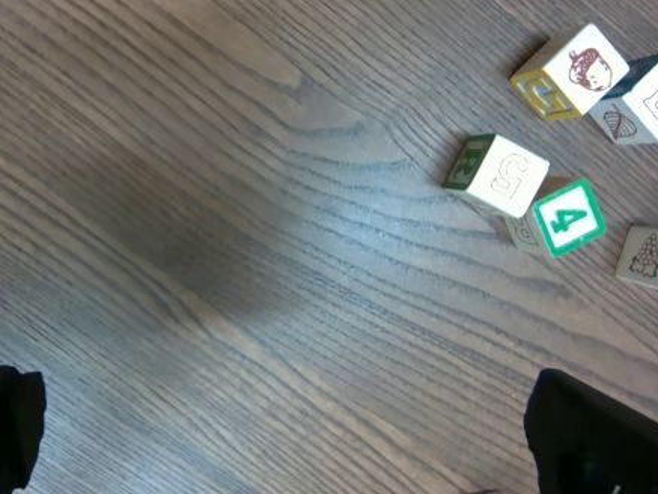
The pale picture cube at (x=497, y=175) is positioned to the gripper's right.
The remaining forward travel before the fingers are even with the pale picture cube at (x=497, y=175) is 14cm.
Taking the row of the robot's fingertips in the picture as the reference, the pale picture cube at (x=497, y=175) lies above it.
